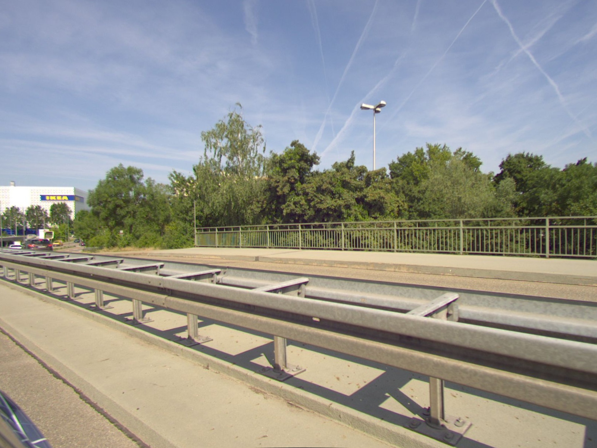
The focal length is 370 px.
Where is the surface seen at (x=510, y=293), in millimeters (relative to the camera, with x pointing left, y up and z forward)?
(-4112, -1304, 7170)

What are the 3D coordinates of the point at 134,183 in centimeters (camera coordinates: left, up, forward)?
(1517, 366, 3463)

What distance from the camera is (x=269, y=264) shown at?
14105 mm

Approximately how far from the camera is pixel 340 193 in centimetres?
1735

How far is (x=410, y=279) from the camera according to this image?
915 cm

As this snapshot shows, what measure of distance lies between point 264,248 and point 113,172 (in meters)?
20.1

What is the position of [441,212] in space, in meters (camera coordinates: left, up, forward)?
(-9.98, 0.77, 25.90)

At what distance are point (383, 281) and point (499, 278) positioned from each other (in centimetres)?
279

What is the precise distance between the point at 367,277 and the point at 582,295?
4.51 m

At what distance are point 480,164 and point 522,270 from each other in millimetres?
47899

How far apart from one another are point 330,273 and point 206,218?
1820 centimetres

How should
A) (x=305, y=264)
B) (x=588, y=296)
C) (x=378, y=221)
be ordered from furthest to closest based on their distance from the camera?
(x=378, y=221), (x=305, y=264), (x=588, y=296)

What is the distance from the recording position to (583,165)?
3819cm

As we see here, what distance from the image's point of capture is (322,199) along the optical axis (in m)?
17.2

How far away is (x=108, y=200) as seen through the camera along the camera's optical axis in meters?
31.8

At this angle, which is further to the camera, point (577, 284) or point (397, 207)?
point (397, 207)

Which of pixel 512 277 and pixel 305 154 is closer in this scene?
pixel 512 277

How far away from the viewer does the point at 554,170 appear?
3718 cm

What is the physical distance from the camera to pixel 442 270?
10.0 m

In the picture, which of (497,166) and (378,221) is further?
(497,166)

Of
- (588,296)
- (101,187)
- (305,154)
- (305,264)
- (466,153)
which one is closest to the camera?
(588,296)

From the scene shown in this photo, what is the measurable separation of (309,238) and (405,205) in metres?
6.01

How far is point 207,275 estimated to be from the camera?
436 inches
